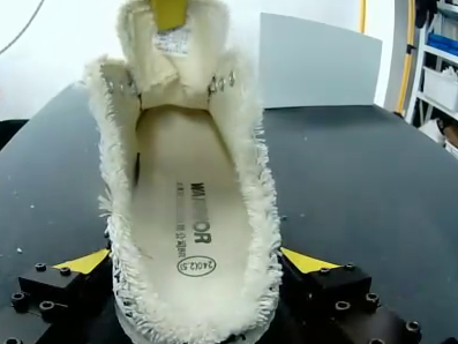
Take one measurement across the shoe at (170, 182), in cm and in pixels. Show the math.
Actual span ≈ 7.1 cm
Endpoints: (107, 191), (268, 169)
Span in the image = √((268 − 107)² + (191 − 169)²) = 162 px
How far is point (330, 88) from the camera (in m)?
0.35
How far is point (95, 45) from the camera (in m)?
1.26
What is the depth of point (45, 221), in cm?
15.3
